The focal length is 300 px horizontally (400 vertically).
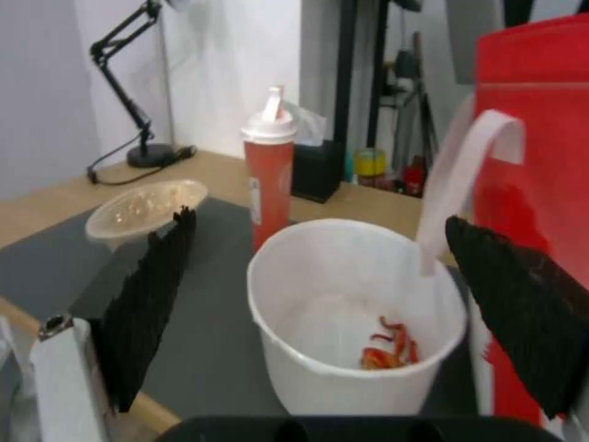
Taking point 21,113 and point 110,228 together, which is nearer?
point 110,228

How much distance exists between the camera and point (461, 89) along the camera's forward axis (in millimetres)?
2370

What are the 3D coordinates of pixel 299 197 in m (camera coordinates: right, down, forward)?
(0.008, -0.045, 0.758)

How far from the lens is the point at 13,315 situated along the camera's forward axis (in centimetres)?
41.9

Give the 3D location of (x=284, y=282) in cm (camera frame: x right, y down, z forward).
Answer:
(-1.6, 6.3, 41.4)

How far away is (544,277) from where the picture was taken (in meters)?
0.080

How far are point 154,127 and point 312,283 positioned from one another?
93.0cm

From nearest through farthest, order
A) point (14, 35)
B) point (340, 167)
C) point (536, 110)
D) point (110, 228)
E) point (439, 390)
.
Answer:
1. point (536, 110)
2. point (439, 390)
3. point (110, 228)
4. point (340, 167)
5. point (14, 35)

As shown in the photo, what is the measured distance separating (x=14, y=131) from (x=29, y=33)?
0.255m

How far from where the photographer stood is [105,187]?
771mm

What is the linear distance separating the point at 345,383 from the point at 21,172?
1.312 m

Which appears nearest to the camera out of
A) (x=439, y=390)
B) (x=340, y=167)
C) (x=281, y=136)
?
(x=439, y=390)

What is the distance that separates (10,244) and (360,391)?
64.9cm

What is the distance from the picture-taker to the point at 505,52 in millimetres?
185

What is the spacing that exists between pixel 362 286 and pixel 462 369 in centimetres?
14.6

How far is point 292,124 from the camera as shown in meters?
0.448

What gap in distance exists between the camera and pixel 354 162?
3.498 feet

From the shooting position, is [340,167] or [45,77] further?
[45,77]

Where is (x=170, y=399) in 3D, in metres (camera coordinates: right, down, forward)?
(-0.138, 0.146, 0.323)

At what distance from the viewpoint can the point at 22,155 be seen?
3.394 feet

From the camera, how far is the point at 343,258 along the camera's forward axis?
43.9 centimetres

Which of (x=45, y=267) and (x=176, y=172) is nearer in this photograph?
(x=45, y=267)

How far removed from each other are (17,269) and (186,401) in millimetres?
381
